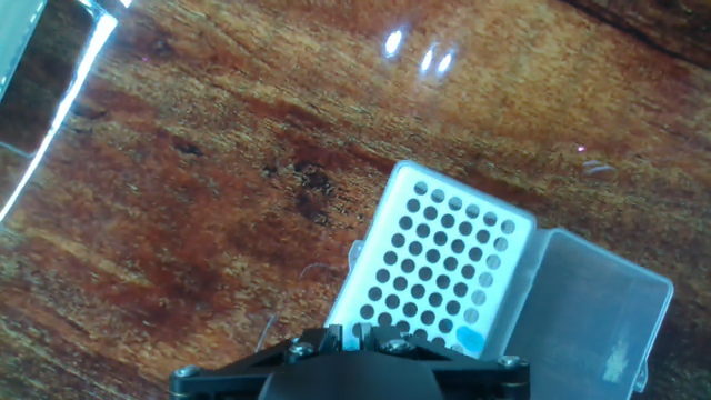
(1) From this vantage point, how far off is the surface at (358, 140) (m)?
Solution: 0.338
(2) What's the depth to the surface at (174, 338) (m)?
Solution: 0.324
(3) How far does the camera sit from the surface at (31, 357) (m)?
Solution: 0.320
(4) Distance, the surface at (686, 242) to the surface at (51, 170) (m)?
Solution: 0.424
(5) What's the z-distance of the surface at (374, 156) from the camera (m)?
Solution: 0.338
